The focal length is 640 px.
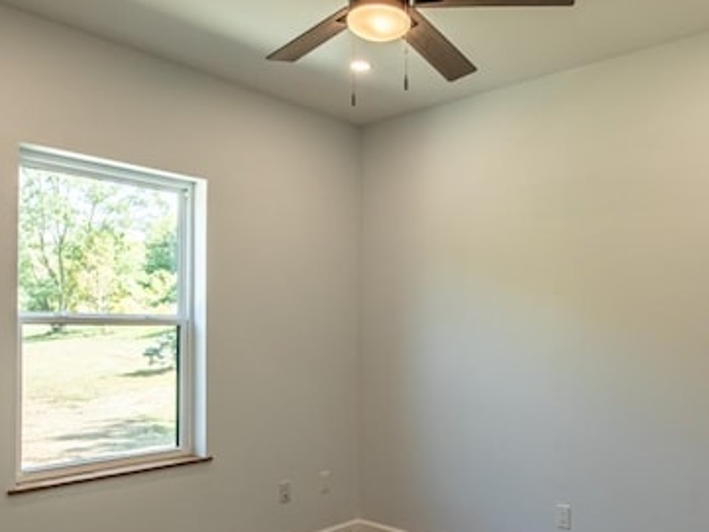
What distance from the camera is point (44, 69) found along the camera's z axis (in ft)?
10.6

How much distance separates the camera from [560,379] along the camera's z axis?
3369 mm

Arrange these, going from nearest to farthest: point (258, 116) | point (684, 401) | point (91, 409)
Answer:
point (684, 401), point (91, 409), point (258, 116)

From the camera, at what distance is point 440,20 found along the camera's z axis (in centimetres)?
303

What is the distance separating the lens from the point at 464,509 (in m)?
3.77

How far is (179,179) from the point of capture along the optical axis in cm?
378

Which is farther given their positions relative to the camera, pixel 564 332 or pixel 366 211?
pixel 366 211

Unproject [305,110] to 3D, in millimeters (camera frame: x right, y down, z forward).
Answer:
(-299, -1000, 4344)

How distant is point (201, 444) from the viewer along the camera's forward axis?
12.1 ft

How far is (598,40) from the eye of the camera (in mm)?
3137

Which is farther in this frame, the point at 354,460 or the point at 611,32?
the point at 354,460

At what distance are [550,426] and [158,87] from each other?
2.80 m

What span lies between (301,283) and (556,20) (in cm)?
218

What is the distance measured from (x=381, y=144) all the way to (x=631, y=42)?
1825 millimetres

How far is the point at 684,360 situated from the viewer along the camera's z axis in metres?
2.92

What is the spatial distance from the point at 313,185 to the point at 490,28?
5.49ft

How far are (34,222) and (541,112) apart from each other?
267cm

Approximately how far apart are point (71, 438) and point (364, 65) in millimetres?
2455

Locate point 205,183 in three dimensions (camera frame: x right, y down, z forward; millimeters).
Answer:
(-824, -455, 3798)

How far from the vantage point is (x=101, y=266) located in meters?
3.51

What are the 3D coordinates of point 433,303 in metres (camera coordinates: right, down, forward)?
(0.51, 0.24, 4.08)

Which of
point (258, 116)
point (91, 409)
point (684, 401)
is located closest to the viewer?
point (684, 401)

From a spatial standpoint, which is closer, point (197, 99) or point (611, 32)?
point (611, 32)
